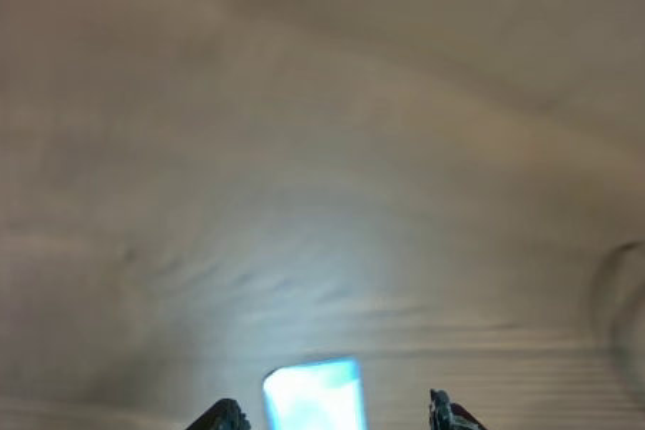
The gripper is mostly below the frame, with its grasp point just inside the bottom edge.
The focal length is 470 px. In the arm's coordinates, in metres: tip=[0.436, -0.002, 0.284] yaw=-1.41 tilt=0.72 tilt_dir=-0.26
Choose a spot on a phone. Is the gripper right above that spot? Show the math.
Phone: at (314, 392)
Where the gripper would land: (214, 365)
Error right in the picture ≈ 0.080 m
Error up in the picture ≈ -0.021 m
Picture right, in the arm's axes = (cos(yaw), sin(yaw)) = (cos(-1.41), sin(-1.41)) = (0.160, -0.987)
Picture up, in the arm's axes = (-sin(yaw), cos(yaw)) = (0.987, 0.160)
Move = error right · picture right + error up · picture up = 0.080 · (0.160, -0.987) + (-0.021) · (0.987, 0.160) = (-0.008, -0.082) m
New position = tip + move = (0.436, -0.002) + (-0.008, -0.082) = (0.428, -0.084) m
Length of the move = √((-0.008)² + (-0.082)²) = 0.082 m
Lined up (within 0.02 m)? 0.082 ≥ 0.02, so no
